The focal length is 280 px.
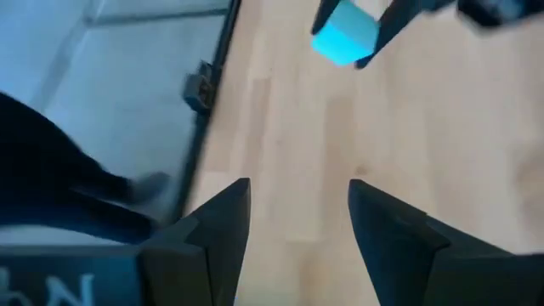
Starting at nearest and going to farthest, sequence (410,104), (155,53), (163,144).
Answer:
(410,104) → (163,144) → (155,53)

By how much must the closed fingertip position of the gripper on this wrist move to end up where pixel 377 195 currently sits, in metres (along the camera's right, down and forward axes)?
(0.025, -0.005, -0.018)

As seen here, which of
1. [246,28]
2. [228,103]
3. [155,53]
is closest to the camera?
[228,103]

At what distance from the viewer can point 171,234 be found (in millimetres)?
67

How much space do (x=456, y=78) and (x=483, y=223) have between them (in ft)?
0.733

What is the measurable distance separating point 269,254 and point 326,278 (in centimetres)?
7.9

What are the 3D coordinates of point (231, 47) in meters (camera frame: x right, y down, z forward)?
(-0.079, -0.213, 0.548)

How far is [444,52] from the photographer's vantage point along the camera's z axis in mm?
451

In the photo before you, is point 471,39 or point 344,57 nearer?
point 344,57

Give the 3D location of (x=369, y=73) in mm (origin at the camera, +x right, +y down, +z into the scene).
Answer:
(163, -135, 460)

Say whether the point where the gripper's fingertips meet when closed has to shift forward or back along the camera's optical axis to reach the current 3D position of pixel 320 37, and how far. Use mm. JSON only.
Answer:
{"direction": "forward", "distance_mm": 66}

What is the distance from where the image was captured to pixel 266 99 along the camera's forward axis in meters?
0.477

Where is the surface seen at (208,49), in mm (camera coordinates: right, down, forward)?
(-128, -212, 558)

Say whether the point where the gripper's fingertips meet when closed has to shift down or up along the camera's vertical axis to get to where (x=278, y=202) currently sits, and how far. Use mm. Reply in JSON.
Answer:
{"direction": "down", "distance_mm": 51}

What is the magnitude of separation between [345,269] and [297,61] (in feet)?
1.152

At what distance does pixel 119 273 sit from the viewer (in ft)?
0.116

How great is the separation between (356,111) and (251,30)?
28.3 centimetres

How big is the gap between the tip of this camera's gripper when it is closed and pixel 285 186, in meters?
0.295

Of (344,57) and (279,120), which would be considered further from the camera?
(279,120)

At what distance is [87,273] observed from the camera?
0.116 ft

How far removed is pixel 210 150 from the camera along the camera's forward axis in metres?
0.453

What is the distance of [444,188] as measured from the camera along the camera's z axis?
36.1 cm

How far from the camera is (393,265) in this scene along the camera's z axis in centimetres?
7.6

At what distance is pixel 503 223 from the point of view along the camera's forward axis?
331 mm

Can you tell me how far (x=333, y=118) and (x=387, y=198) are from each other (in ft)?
1.179

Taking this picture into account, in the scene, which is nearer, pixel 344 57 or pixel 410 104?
pixel 344 57

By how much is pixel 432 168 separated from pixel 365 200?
34.1cm
